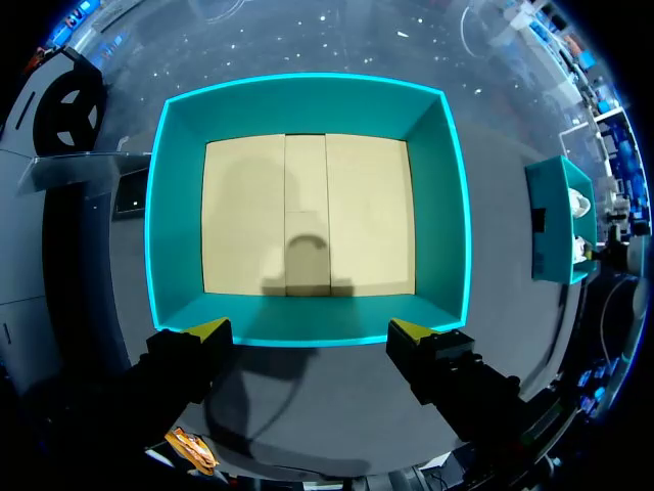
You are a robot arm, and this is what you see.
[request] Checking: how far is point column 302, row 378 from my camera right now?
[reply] 338mm.
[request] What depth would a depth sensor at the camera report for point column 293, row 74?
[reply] 195mm.
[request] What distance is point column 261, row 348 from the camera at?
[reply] 336mm.
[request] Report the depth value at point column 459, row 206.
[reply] 213mm.
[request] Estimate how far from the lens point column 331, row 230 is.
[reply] 332mm.
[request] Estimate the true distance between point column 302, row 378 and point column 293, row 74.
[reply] 466mm.
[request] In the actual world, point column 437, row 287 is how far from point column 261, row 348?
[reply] 300mm.
